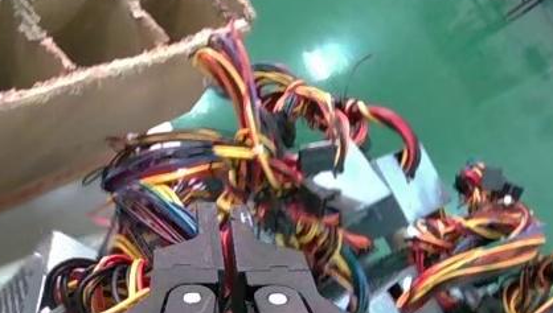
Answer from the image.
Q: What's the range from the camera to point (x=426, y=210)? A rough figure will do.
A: 20 inches
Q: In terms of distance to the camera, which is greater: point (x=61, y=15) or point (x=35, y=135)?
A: point (x=61, y=15)
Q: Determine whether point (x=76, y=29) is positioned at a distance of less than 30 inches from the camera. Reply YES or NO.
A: YES
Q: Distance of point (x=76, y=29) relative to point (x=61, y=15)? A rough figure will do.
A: 1 inch
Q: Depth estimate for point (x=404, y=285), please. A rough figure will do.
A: 18 inches
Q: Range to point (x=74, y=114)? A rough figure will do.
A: 16 inches
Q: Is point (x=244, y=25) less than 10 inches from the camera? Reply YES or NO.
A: NO
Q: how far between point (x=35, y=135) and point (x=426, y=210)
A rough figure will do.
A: 13 inches
